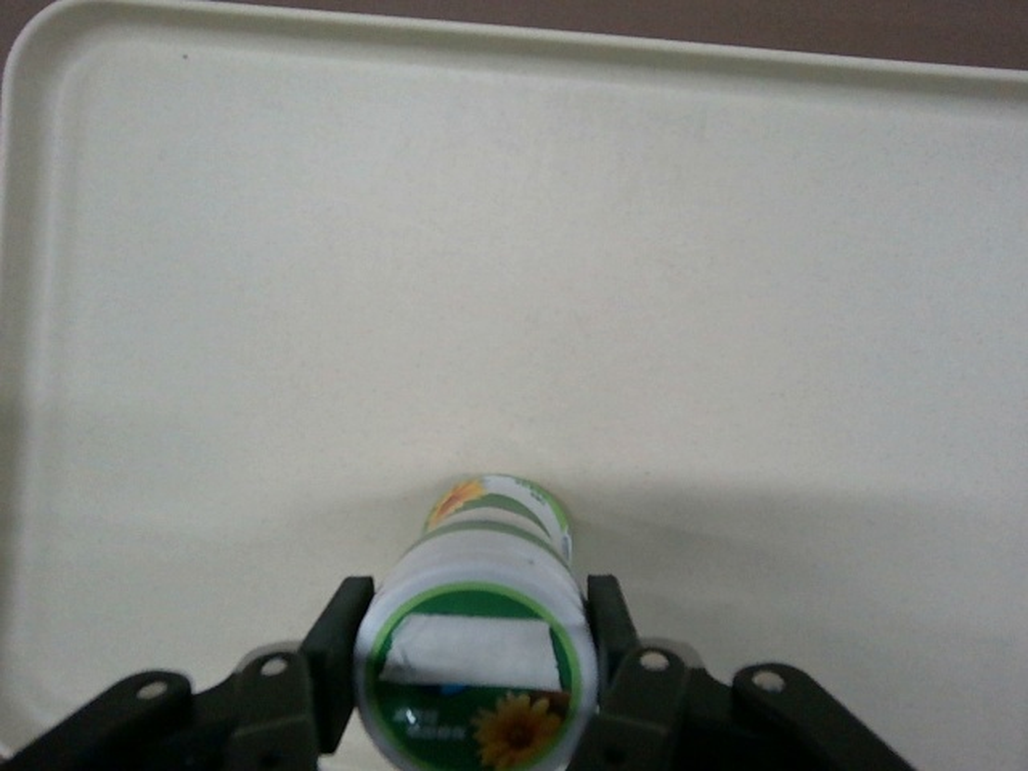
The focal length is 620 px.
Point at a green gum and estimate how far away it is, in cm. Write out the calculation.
Pixel: (477, 651)
Endpoints: (362, 623), (587, 623)
Apparent size = 587 - 362 = 225 px
Actual size ~ 4.7 cm
Distance from the camera = focal length * actual size / apparent size = 620 * 4.7 / 225 = 13.0 cm
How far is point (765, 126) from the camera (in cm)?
20.5
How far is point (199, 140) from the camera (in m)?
0.22
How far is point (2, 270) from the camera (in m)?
0.22
